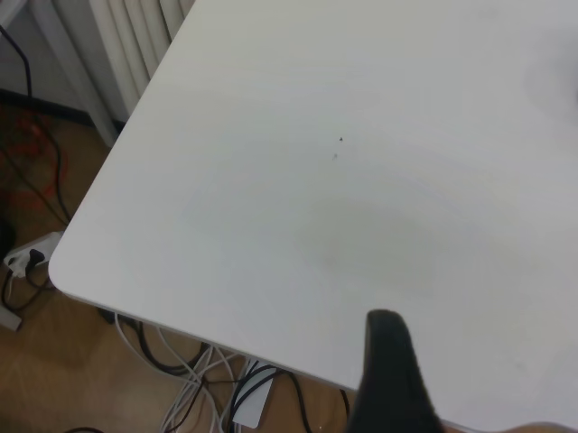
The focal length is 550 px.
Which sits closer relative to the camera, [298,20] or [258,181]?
[258,181]

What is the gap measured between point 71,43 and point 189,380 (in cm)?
96.4

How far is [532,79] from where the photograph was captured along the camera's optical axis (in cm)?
59.5

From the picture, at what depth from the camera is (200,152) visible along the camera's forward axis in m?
0.58

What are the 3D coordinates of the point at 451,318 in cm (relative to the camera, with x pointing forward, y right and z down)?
(48.9, 13.7, 8.5)

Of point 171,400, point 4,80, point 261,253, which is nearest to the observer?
point 261,253

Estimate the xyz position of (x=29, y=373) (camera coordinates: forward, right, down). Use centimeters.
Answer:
(162.3, -77.2, 44.0)

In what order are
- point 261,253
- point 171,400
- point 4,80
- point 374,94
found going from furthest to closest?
point 4,80 > point 171,400 > point 374,94 > point 261,253

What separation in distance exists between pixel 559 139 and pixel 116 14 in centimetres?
72.4

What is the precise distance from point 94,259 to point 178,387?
3.788 ft

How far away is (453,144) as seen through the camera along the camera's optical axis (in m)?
0.57

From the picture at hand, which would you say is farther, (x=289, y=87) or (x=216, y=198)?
(x=289, y=87)

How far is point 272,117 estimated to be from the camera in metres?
0.59

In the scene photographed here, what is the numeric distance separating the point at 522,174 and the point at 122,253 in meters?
0.40

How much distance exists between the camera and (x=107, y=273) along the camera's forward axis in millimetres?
523

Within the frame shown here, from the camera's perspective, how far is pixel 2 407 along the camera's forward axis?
1583 mm

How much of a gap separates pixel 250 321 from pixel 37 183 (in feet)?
6.70

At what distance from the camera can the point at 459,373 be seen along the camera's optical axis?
1.540 ft

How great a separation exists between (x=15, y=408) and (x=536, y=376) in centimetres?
154.5

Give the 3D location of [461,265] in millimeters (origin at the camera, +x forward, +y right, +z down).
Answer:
(510, 153, 39)

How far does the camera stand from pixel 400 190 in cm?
54.6

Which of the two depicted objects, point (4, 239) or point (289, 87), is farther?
point (4, 239)

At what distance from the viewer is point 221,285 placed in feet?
1.68
